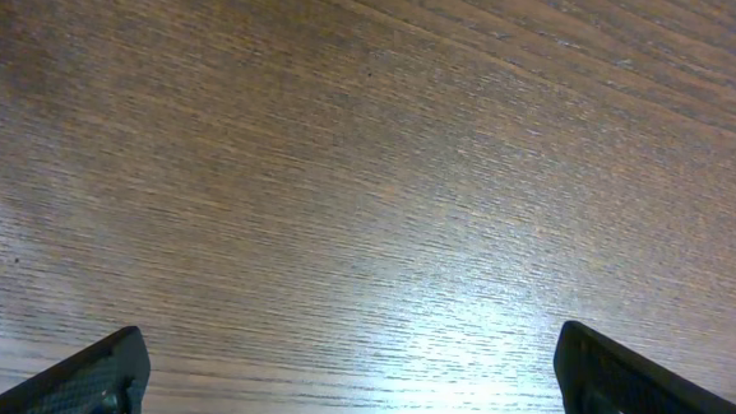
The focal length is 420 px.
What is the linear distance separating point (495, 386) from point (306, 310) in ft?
0.330

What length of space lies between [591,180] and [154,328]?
0.182m

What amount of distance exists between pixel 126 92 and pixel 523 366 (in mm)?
199

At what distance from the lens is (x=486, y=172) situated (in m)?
0.160

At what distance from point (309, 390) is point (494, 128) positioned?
0.133m

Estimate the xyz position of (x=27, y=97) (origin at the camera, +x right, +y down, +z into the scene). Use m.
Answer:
(-0.106, -0.034, 0.124)

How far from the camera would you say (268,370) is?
17.3cm

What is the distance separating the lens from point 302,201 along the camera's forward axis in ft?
0.495

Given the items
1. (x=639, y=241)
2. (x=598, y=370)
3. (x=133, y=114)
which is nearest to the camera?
(x=598, y=370)

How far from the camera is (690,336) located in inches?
8.27

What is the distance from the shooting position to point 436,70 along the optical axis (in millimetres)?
144

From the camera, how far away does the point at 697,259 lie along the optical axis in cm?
19.4

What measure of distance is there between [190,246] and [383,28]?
0.102 m

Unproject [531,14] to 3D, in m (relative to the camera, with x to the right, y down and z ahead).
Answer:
(0.056, -0.067, 0.144)

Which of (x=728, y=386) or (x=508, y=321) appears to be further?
(x=728, y=386)

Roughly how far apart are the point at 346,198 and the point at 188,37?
0.244 ft

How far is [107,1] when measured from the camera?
11.9cm

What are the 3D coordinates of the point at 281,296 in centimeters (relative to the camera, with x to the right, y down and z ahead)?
(-3.4, 3.5, 16.2)

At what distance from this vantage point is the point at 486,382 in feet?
0.644

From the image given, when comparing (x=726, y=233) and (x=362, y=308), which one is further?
(x=726, y=233)

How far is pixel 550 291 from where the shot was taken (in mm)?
185

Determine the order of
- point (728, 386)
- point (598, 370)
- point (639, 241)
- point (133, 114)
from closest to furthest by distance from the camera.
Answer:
point (598, 370)
point (133, 114)
point (639, 241)
point (728, 386)
